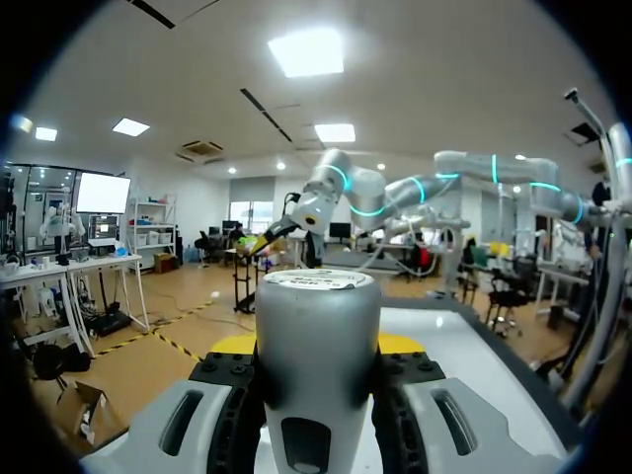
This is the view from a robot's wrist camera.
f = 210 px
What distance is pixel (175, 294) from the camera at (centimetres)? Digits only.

245.6

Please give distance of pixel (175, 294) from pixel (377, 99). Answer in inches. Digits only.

149.2

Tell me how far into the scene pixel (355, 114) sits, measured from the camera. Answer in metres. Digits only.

2.446

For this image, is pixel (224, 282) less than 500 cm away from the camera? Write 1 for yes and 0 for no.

1

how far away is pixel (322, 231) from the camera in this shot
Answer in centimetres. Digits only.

46.3

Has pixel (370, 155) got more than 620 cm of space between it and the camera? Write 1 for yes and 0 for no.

0

